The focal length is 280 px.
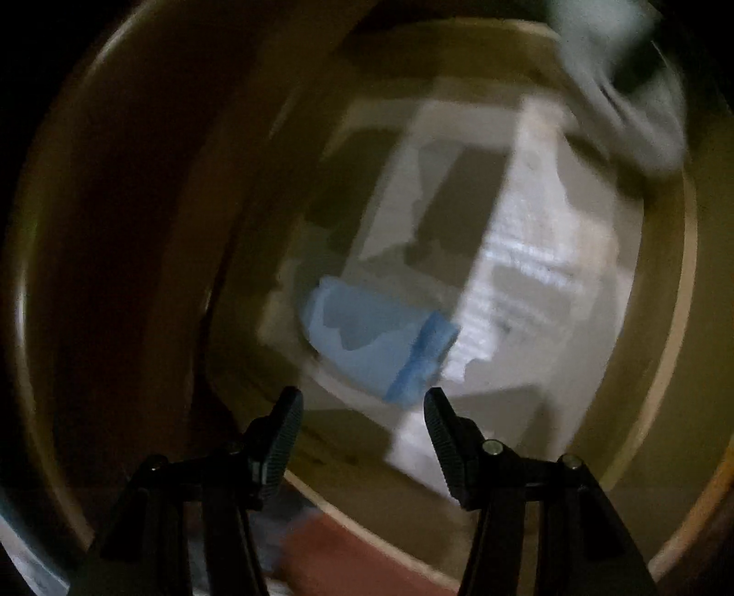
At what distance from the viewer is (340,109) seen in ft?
0.78

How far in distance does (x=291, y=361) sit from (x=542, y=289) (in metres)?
0.21

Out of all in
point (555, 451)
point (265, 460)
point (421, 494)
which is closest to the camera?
point (265, 460)

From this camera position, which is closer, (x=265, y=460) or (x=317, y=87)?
(x=265, y=460)

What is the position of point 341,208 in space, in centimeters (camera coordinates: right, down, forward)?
(-2.0, -9.3, 23.4)

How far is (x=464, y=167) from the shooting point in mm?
182

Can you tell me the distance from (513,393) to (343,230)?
0.18 m

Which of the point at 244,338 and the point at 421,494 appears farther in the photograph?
the point at 244,338

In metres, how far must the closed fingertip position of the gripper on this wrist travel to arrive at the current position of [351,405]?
0.09

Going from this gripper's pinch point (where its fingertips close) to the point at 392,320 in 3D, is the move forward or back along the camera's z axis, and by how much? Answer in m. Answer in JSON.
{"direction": "forward", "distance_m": 0.041}

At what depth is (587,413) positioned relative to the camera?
0.409 ft

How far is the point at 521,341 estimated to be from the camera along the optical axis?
0.513ft

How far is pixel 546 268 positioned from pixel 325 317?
148 mm

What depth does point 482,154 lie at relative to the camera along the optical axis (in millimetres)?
175

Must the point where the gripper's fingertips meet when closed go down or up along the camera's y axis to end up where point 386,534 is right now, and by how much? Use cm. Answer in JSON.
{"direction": "down", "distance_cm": 9.0}

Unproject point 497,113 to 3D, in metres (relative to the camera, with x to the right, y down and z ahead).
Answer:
(0.110, -0.164, 0.167)

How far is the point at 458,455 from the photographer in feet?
0.24

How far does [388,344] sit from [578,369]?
12.4 centimetres

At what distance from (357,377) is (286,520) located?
16.2 centimetres

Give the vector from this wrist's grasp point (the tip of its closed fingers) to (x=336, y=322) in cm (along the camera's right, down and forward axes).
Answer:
(-1.7, -3.0, 4.9)

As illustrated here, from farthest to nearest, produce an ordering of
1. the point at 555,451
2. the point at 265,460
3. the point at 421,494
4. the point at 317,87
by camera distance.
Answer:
the point at 317,87
the point at 421,494
the point at 555,451
the point at 265,460

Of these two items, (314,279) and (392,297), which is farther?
(314,279)

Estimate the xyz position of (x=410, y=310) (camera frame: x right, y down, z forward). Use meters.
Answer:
(0.030, -0.003, 0.175)

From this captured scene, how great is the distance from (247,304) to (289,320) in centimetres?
4.4

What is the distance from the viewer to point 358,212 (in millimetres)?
225

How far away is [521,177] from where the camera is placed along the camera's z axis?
0.523ft

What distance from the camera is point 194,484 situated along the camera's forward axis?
0.06 metres
